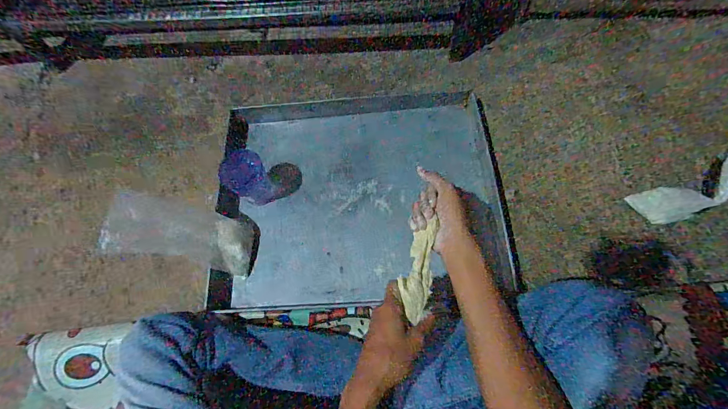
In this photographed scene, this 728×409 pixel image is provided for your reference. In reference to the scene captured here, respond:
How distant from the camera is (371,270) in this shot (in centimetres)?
61.4

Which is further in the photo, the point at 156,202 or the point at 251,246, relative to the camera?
the point at 251,246

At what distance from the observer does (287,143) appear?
69.6cm

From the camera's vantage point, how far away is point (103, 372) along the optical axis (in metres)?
0.55

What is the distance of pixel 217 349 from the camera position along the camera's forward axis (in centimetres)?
48.2

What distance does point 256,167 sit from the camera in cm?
67.3

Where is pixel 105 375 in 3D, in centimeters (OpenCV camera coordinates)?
(-41.7, 27.7, 54.8)

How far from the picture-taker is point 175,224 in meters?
0.56

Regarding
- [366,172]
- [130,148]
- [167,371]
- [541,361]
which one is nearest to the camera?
[541,361]

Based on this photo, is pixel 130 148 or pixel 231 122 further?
pixel 231 122

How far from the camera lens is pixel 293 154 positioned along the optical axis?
0.70 meters

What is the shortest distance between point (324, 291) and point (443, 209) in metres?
0.28

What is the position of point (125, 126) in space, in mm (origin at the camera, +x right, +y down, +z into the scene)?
(-369, -120, 525)

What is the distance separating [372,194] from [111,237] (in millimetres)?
428

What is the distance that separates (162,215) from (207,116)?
0.655ft

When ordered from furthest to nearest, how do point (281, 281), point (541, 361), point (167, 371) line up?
1. point (281, 281)
2. point (167, 371)
3. point (541, 361)

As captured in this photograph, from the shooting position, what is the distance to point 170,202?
567 millimetres

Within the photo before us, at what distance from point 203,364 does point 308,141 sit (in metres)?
0.43

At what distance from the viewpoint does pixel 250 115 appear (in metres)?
0.67

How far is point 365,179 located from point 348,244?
0.14 metres

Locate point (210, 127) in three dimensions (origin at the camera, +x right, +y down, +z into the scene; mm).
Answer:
(-286, -144, 635)

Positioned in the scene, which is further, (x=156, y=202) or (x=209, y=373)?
(x=156, y=202)

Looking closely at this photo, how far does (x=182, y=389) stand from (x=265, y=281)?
0.22m
